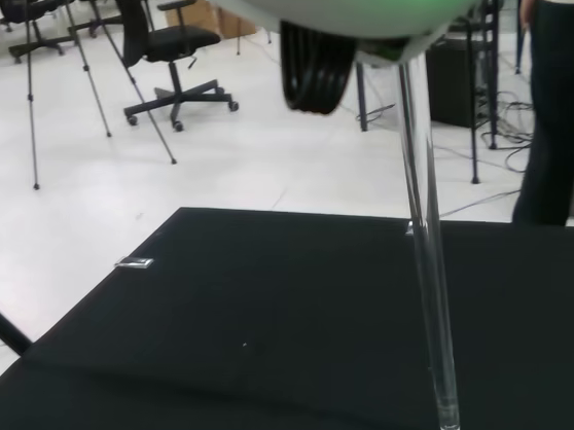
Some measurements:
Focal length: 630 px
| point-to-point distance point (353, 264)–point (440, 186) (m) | 1.86 |
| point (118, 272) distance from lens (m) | 0.77 |
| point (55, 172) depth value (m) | 3.09 |
